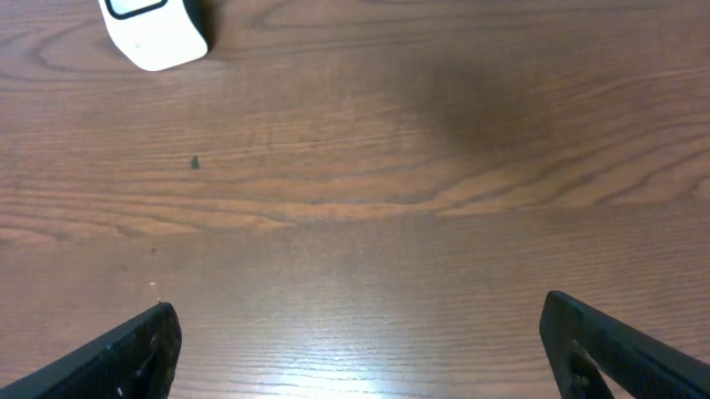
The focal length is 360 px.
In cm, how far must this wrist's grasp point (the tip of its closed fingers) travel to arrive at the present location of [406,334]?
25.8

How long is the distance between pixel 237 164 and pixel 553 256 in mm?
326

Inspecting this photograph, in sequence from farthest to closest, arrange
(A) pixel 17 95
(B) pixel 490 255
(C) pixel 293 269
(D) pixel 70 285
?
(A) pixel 17 95, (D) pixel 70 285, (C) pixel 293 269, (B) pixel 490 255

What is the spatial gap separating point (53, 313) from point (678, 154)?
65.0cm

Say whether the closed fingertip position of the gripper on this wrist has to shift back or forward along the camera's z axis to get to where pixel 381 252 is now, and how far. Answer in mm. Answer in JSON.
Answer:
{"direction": "forward", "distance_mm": 255}

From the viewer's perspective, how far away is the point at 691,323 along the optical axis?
11.75 inches

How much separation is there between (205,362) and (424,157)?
29.8 cm

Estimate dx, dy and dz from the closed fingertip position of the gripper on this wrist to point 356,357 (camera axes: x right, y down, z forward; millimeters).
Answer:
(5, 114, 239)

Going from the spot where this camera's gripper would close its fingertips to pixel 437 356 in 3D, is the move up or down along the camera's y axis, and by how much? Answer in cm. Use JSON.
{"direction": "down", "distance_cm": 10.8}

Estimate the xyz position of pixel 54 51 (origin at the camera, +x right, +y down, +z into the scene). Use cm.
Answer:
(-38.6, -19.1, 46.3)

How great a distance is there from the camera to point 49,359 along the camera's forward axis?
1.251 feet

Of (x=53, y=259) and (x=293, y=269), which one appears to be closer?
(x=293, y=269)

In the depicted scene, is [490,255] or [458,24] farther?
[458,24]

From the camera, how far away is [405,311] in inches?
13.20

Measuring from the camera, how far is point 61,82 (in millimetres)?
451

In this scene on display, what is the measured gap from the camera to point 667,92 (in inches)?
13.28

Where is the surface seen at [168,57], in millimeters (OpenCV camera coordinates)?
(-210, -161, 409)

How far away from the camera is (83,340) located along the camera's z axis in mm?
379

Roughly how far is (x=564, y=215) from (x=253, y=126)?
32.6 cm

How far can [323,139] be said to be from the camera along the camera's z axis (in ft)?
1.251

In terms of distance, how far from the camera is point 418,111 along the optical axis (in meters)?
0.371

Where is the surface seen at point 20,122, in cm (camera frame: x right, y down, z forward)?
(-41.8, -9.5, 45.0)

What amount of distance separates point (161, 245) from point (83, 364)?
14.15 inches

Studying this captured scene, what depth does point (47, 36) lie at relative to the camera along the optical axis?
0.470 m

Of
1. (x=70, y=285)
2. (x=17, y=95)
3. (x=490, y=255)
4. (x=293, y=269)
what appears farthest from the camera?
(x=17, y=95)

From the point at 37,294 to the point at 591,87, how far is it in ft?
2.060

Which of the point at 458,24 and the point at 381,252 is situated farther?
the point at 458,24
